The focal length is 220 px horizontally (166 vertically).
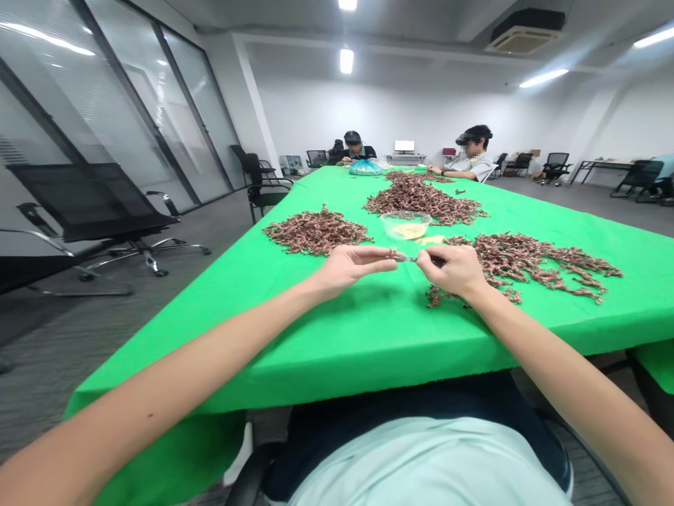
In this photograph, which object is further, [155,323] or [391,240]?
[391,240]

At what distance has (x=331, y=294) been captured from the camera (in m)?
0.312

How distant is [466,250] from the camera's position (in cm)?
27.4

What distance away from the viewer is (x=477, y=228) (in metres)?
0.592

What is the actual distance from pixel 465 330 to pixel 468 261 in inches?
4.94

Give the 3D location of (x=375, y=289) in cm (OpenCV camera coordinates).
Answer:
(6.7, 8.5, 38.3)

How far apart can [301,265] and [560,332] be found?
1.566 ft

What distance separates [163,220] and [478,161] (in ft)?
8.037

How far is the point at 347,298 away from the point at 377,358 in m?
0.126

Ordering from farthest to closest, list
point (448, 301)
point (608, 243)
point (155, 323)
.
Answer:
1. point (608, 243)
2. point (155, 323)
3. point (448, 301)

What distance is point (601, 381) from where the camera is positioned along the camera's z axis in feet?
0.560

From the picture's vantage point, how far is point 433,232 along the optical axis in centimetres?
59.5

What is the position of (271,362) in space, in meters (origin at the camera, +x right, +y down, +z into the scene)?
(-0.077, 0.178, 0.303)

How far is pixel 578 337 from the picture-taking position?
27.7cm

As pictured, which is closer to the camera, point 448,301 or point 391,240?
point 448,301

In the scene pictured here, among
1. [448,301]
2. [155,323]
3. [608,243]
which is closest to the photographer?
[448,301]

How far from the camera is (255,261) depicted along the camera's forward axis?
52.5cm

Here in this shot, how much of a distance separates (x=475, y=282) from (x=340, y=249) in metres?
0.200

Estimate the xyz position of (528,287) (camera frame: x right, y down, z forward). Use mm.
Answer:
(342, 84, 332)

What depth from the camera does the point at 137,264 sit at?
198.5 cm

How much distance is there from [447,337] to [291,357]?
201 millimetres

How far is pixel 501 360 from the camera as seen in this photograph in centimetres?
33.2
